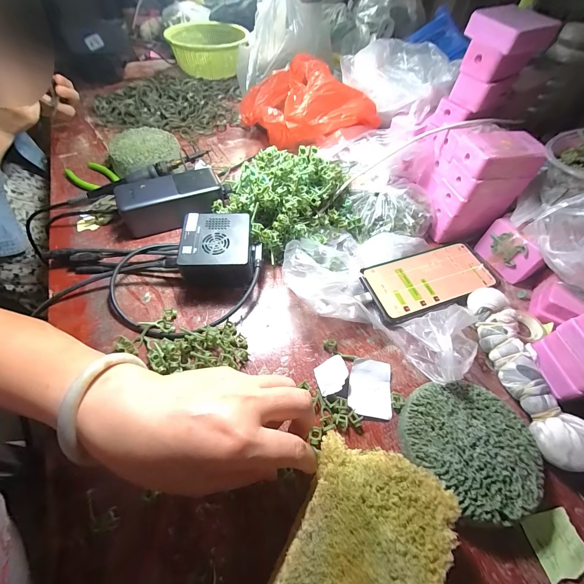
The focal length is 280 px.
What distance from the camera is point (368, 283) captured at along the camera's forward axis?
32.3 cm

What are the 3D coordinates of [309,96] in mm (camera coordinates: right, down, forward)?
(24, -258, 367)

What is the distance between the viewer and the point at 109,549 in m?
0.195

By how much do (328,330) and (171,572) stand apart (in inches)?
8.81

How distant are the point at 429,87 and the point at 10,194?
2.448ft

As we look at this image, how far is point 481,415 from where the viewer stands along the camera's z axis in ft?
0.766

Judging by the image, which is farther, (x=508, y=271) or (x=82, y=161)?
(x=82, y=161)

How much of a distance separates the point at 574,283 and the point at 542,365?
9.4 centimetres

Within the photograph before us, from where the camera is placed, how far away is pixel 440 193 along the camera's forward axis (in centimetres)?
36.2

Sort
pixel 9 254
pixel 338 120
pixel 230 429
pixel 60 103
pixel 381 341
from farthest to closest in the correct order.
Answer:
pixel 9 254 → pixel 60 103 → pixel 338 120 → pixel 381 341 → pixel 230 429

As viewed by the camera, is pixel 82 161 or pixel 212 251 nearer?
pixel 212 251

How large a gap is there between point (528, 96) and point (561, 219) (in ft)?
0.824

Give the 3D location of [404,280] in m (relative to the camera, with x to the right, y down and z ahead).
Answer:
(0.134, -0.013, 0.331)

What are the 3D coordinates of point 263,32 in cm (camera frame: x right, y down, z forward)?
(-4.7, -43.3, 46.3)

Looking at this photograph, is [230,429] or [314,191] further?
[314,191]

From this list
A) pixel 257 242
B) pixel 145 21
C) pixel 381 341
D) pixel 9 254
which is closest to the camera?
pixel 381 341

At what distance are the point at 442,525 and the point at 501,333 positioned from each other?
18.1cm

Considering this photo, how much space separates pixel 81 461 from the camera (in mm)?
163

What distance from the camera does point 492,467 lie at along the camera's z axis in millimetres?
210

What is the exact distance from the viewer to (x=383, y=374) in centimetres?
27.2

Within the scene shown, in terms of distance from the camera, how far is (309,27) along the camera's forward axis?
0.460 m

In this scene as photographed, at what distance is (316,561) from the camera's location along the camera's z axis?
16.5 centimetres

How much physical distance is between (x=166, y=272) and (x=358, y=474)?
29.0cm
